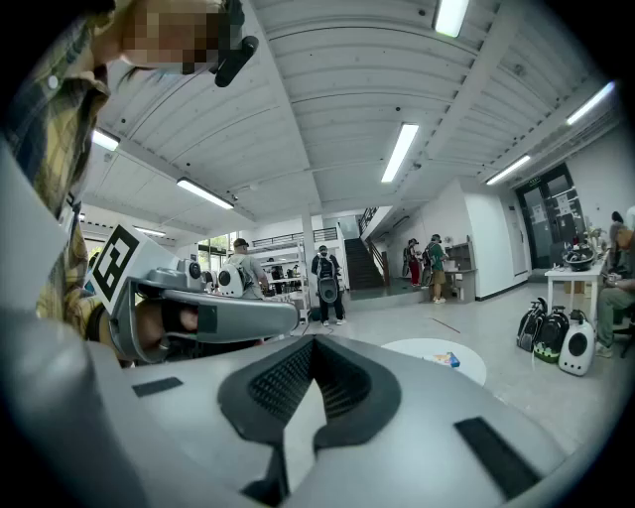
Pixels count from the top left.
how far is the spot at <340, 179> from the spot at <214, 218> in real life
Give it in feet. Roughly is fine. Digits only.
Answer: 11
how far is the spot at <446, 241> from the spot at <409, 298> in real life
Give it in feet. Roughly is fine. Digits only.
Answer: 6
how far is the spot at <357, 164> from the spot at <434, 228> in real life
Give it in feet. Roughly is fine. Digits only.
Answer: 11
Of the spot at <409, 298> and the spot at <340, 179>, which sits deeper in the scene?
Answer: spot at <409, 298>
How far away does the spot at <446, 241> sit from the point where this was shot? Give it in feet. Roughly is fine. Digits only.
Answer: 10
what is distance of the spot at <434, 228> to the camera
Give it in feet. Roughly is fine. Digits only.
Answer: 12
